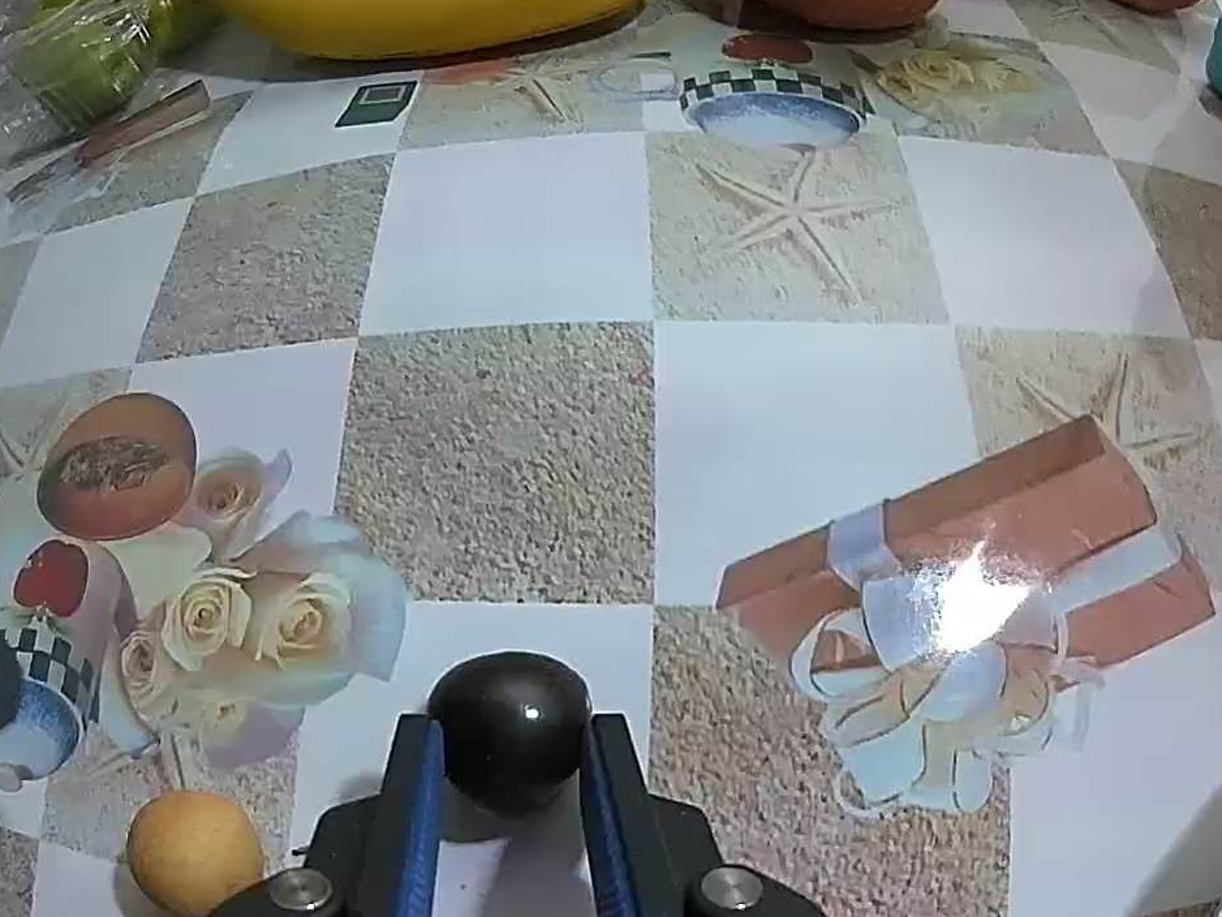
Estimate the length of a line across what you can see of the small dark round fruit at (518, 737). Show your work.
Physical span ≈ 2.7 cm
Endpoints: (492, 654), (541, 809)
Span in pixels = √((541 − 492)² + (809 − 654)²) = 163 px
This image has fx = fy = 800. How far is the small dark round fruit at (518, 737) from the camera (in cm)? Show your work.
Depth = focal length × physical span ÷ span in pixels = 800 × 2.7 ÷ 163 = 13.3 cm
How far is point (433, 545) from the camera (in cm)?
15.8
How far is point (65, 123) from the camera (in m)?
0.259
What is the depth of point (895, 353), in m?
0.150
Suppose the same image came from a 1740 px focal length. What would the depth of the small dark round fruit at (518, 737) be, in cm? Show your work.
Depth = focal length × physical span ÷ span in pixels = 1740 × 2.7 ÷ 163 = 28.8 cm
